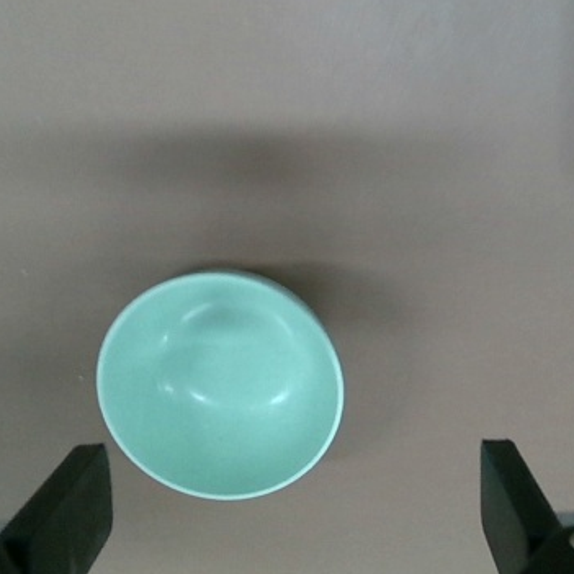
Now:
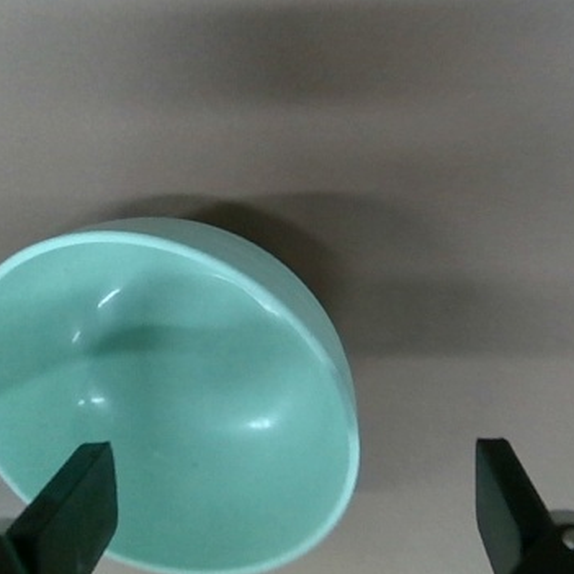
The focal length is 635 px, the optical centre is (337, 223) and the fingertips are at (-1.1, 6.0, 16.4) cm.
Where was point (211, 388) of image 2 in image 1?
[245, 377]
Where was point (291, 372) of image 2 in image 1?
[299, 366]
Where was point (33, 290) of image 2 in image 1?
[143, 314]
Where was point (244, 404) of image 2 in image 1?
[265, 389]
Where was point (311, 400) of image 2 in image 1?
[310, 383]
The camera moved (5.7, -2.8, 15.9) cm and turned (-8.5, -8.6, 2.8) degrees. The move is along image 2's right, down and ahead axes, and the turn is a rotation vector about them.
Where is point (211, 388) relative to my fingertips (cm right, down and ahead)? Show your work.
Match in image 1: (245, 377)
Lens distortion: small
Corrected for the turn = (245, 377) rotated by (8.5, 8.6, -2.8) degrees = (347, 281)
Disparity in x = 347 − 211 = 136 px
Pixels from centre = 347 − 337 = 10 px
Depth = (focal length × move right − pixels from centre × move ahead) ÷ disparity = (635 × 5.7 − 10 × 15.9) ÷ 136 = (3619.5 − 159) ÷ 136 = 3460.5 ÷ 136 = 25.4 cm
Right of the camera = (x − centre x) × depth ÷ focal length = (211 − 337) × 25.4 ÷ 635 = -5.0 cm
Down from the camera = (y − centre y) × depth ÷ focal length = (388 − 223) × 25.4 ÷ 635 = 6.6 cm
Offset = (right, down, depth) − fingertips = (-5.0, 6.6, 25.4) − (-1.1, 6.0, 16.4) = (-3.9, 0.6, 9.0) cm
Would the fingertips close on that exact spot? no
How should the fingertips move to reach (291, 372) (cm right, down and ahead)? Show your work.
Match in image 1: (299, 366)
Lens distortion: small
Corrected for the turn = (299, 366) rotated by (8.5, 8.6, -2.8) degrees = (399, 269)
Disparity in x = 399 − 291 = 108 px
Pixels from centre = 399 − 337 = 62 px
Depth = (focal length × move right − pixels from centre × move ahead) ÷ disparity = (635 × 5.7 − 62 × 15.9) ÷ 108 = (3619.5 − 985.8) ÷ 108 = 2633.7 ÷ 108 = 24.4 cm
Right of the camera = (x − centre x) × depth ÷ focal length = (291 − 337) × 24.4 ÷ 635 = -1.8 cm
Down from the camera = (y − centre y) × depth ÷ focal length = (372 − 223) × 24.4 ÷ 635 = 5.7 cm
Offset = (right, down, depth) − fingertips = (-1.8, 5.7, 24.4) − (-1.1, 6.0, 16.4) = (-0.7, -0.3, 8.0) cm
Would the fingertips close on that exact spot? no
